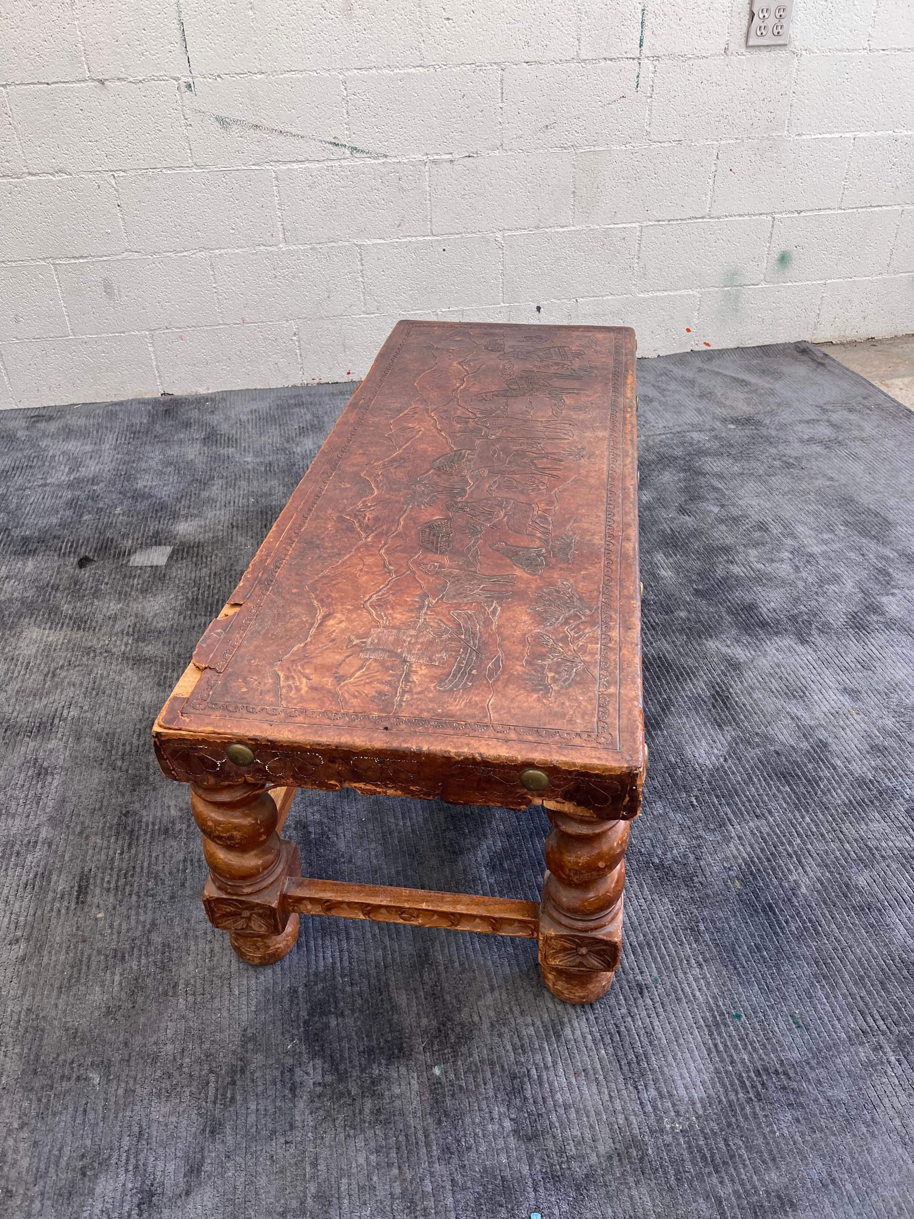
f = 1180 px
[INFO] the cinder block at pixel (x=99, y=126) range from camera: 9.3 feet
[INFO] the cinder block at pixel (x=99, y=126) → the spot at (x=892, y=694) length: 7.3 feet
[INFO] depth gap the spot at (x=192, y=449) vs the spot at (x=286, y=683): 4.9 feet
